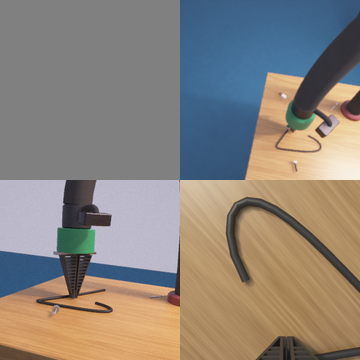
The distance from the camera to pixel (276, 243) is 0.162 m.
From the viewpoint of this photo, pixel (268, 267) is 0.164 m away.
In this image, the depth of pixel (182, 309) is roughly 0.172 m.
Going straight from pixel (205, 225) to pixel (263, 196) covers 0.047 m.
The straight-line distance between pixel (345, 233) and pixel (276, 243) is 0.050 m.
